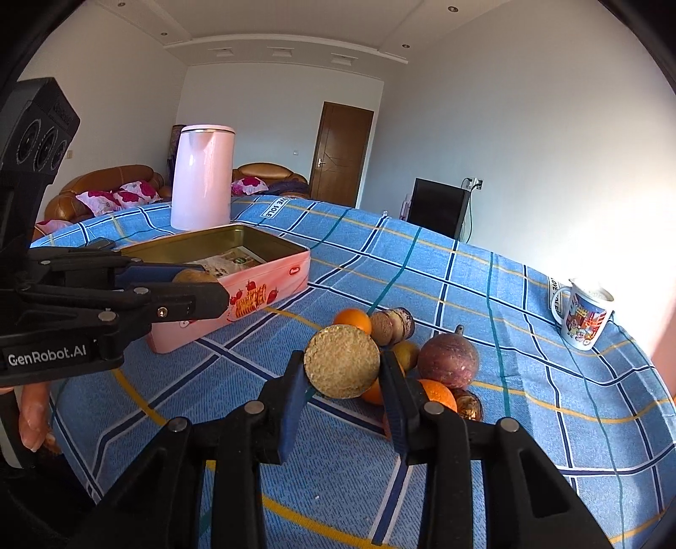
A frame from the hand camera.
<question>For the halved passion fruit seen at column 341, row 361, the stationary target, which direction must the blue checked cloth seen at column 465, row 270 be moved horizontally in the image?</question>
<answer>Left</answer>
<question>Given the halved passion fruit seen at column 341, row 361, is the whole purple passion fruit seen at column 449, row 359 left or right of it in the image?</question>
<answer>Right</answer>
<question>Taking the blue checked cloth seen at column 465, row 270 as reference, does the tin seen at column 271, row 292 lie to the right or left of it in the picture?</question>
<answer>Left</answer>
<question>If the whole purple passion fruit seen at column 449, row 359 were slid to the blue checked cloth seen at column 465, row 270, which way would it move in the image, down or up?</question>
<answer>Up</answer>
